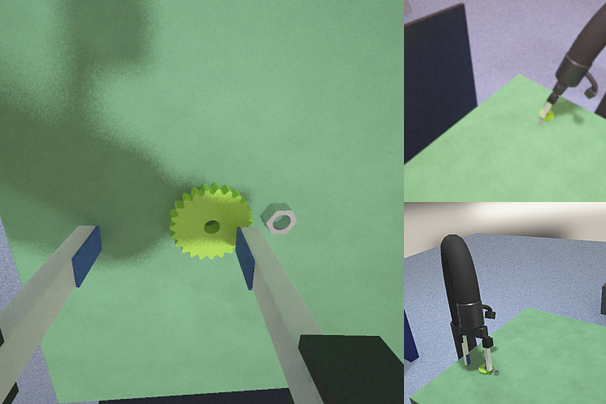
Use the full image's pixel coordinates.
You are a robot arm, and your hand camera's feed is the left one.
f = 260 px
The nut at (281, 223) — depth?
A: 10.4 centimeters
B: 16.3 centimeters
B

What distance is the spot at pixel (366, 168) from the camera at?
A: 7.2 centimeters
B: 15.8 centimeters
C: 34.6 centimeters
B

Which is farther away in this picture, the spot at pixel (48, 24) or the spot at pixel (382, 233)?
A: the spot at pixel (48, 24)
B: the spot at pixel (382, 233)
B

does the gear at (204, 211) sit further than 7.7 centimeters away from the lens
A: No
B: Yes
B

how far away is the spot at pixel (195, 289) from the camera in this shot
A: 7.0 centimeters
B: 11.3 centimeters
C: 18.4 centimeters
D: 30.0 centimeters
C

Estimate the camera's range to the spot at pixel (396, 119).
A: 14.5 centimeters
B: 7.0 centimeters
A

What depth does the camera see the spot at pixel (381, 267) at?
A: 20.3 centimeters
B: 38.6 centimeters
A

